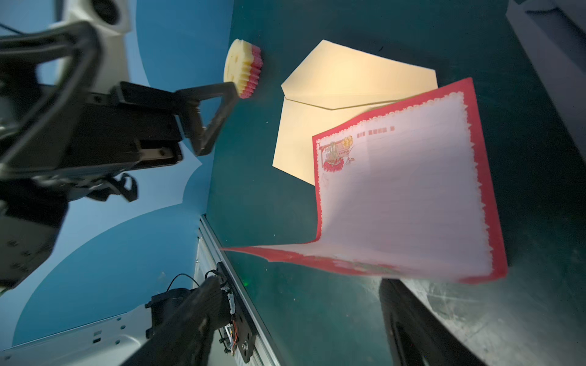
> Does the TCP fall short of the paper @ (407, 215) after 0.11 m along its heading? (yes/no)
no
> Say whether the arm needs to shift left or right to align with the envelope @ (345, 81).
right
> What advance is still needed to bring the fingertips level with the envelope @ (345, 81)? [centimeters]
19.1 cm
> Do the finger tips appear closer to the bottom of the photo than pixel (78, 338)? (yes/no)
no
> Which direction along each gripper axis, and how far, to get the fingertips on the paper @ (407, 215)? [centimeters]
right 9.8 cm; down 2.2 cm; forward 8.1 cm
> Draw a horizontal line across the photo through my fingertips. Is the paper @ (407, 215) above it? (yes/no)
yes
